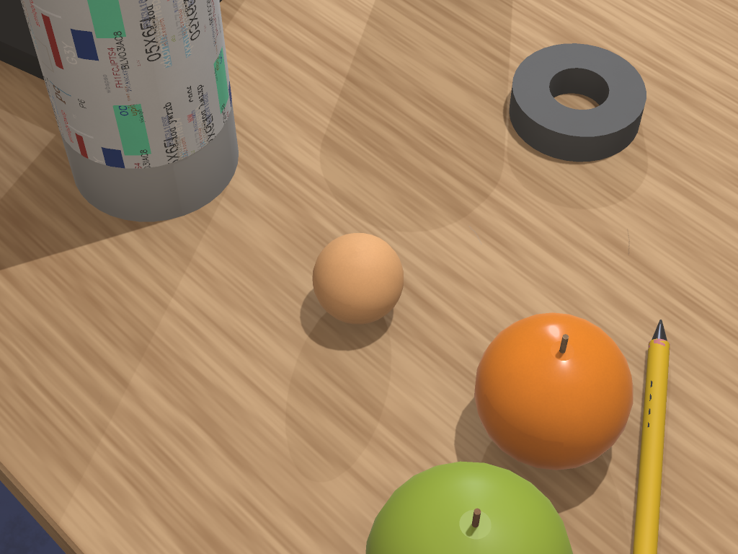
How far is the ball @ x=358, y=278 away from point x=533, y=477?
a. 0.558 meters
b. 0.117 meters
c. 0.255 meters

b

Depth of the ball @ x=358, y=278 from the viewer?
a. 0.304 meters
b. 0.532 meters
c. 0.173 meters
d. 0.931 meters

b

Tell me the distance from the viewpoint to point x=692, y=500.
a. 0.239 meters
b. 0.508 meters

b

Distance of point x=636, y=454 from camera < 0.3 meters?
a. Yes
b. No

b

